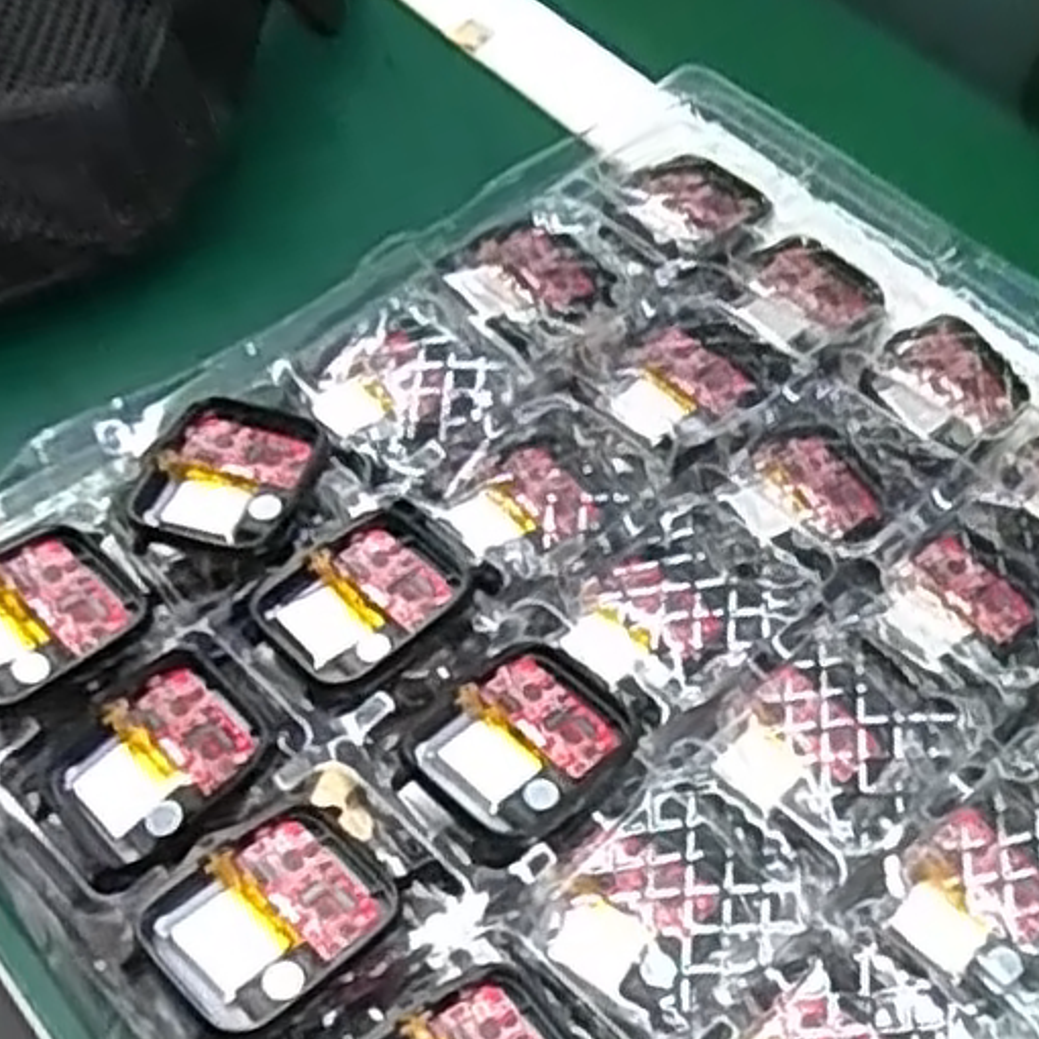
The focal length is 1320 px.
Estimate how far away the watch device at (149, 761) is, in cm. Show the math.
Edges: (72, 838), (243, 685)
Actual span: about 4.8 cm
Apparent span = sqrt((243 - 72)^2 + (838 - 685)^2) = 229 px
Distance = focal length * actual span / apparent span = 1320 * 4.8 / 229 = 27.7 cm
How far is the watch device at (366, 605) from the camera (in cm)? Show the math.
Edges: (284, 667), (450, 537)
Actual span: about 4.8 cm
Apparent span = sqrt((450 - 284)^2 + (667 - 537)^2) = 211 px
Distance = focal length * actual span / apparent span = 1320 * 4.8 / 211 = 30.0 cm
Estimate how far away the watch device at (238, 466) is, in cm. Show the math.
Edges: (142, 478), (318, 478)
Actual span: about 4.2 cm
Apparent span = 318 - 142 = 176 px
Distance = focal length * actual span / apparent span = 1320 * 4.2 / 176 = 31.5 cm
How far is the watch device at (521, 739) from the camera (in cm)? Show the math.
Edges: (592, 680), (455, 821)
Actual span: about 4.2 cm
Apparent span = sqrt((592 - 455)^2 + (821 - 680)^2) = 197 px
Distance = focal length * actual span / apparent span = 1320 * 4.2 / 197 = 28.1 cm
